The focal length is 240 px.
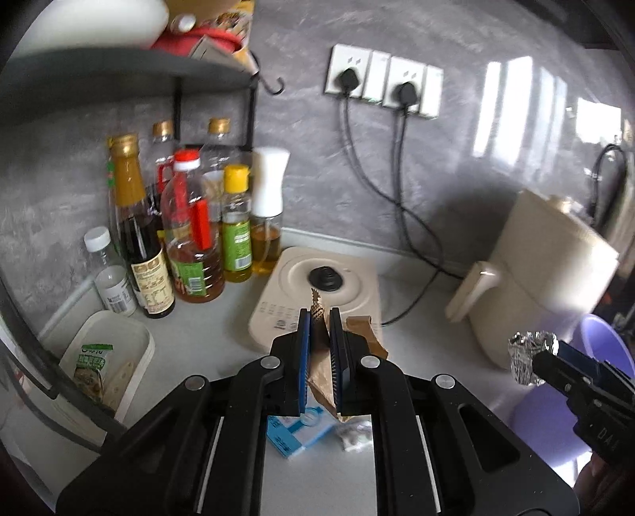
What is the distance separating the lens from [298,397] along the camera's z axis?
67mm

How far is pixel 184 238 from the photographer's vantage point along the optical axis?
11.20 inches

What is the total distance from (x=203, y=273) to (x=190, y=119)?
0.287 metres

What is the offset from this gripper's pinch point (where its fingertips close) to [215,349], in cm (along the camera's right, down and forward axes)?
(-12.9, 8.6, 14.6)

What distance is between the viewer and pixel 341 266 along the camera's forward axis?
1.382ft

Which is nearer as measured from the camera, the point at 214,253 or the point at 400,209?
the point at 214,253

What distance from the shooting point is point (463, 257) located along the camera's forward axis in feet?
1.420

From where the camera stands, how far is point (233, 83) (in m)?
0.269

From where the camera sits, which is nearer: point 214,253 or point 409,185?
point 214,253

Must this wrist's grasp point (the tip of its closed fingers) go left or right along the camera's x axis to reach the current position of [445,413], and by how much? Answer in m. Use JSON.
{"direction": "right", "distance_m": 0.036}

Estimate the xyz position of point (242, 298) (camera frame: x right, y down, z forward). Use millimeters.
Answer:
(-115, 68, 363)

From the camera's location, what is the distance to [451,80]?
0.272m

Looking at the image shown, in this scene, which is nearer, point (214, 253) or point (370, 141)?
point (214, 253)

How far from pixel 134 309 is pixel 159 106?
0.341 metres

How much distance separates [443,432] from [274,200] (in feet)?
1.171

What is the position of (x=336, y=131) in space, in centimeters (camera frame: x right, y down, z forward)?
(3.2, -19.7, 35.4)

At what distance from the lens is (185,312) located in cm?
31.6

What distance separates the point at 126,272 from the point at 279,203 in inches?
10.18

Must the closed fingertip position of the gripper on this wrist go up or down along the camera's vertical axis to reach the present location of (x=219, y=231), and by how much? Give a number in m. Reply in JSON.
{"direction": "up", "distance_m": 0.069}

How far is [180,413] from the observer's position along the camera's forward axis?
5.1 centimetres

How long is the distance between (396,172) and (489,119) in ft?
0.670

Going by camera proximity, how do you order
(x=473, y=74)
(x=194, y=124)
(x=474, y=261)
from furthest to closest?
(x=474, y=261) > (x=194, y=124) > (x=473, y=74)

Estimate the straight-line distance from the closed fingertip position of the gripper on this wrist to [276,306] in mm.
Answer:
204

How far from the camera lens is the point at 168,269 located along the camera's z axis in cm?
32.7

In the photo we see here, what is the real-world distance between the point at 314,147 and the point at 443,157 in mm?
218

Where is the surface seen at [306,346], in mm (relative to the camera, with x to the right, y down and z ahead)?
(-4, 36, 91)

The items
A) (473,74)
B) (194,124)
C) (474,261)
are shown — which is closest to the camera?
(473,74)
